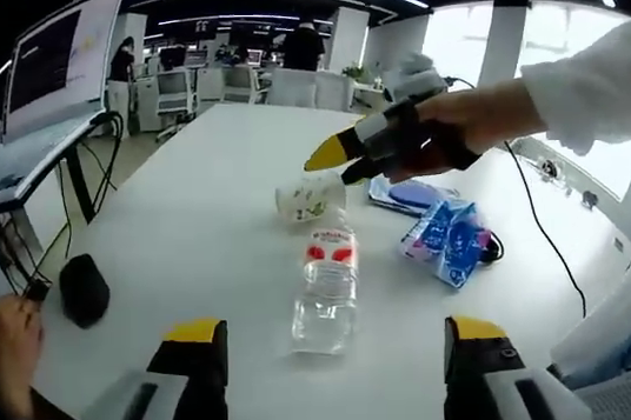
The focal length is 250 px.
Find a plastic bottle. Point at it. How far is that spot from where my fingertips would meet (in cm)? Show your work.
Where the fingertips would meet: at (331, 308), depth ≈ 12.4 cm
Plastic bottle: at (326, 304), depth ≈ 18.9 cm
Forward = object depth − fingertip depth = 18.9 − 12.4 = 6.5 cm
Right of the fingertips ≈ -0.5 cm
Down from the fingertips ≈ 2.2 cm
Total distance = √(forward² + right² + down²) = √(6.5² + (-0.5)² + 2.2²) = 6.9 cm
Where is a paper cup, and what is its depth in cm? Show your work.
Location: (303, 200)
Edges: (277, 211), (343, 184)
Size in pixels = √((343 − 277)² + (211 − 184)²) = 71 px
True size ≈ 9.2 cm
Distance = focal length × true size / size in pixels = 250 × 9.2 / 71 = 32.4 cm
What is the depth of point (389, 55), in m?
4.728
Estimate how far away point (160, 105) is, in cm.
215.8
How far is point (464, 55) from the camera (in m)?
2.799
